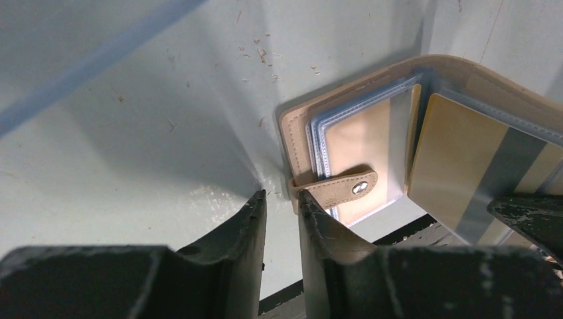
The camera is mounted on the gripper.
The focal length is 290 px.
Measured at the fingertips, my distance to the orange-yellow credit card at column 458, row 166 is nine centimetres.
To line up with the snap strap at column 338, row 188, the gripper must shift right.
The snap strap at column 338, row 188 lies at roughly fifteen centimetres from the camera.
